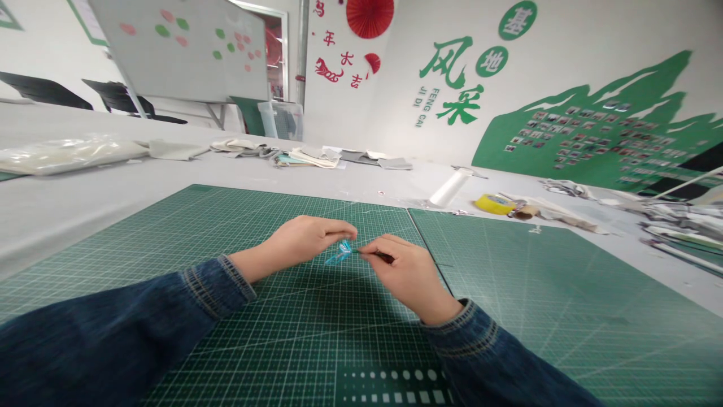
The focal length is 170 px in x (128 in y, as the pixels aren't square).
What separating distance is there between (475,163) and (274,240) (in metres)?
4.591

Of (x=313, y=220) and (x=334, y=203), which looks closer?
(x=313, y=220)

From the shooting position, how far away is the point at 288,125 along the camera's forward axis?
2362 millimetres

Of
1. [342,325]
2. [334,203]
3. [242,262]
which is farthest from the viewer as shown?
[334,203]

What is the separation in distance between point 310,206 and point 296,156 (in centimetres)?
43.1

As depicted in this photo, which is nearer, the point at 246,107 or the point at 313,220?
the point at 313,220

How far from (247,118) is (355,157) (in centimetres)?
193.8

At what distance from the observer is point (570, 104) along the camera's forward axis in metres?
2.644

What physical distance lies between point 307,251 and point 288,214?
231 millimetres

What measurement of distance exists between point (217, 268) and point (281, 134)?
2721 millimetres

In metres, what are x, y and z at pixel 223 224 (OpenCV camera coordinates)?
(-0.268, 0.061, 0.362)

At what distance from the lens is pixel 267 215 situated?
0.410m

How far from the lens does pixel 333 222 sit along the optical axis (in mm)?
248

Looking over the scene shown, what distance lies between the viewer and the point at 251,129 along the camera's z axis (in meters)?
2.197

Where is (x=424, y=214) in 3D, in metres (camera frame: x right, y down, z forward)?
(0.223, 0.050, 0.538)

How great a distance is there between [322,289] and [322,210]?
0.250 m

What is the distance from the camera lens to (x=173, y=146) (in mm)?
703

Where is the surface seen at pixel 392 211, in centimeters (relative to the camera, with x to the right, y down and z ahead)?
(12.1, 3.4, 52.1)

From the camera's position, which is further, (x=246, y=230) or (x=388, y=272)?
(x=246, y=230)

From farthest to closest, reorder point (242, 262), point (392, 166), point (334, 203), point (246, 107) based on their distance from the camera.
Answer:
point (246, 107)
point (392, 166)
point (334, 203)
point (242, 262)

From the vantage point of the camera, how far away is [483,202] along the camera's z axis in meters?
0.671

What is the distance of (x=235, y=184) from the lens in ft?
1.735

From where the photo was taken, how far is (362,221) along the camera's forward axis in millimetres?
447
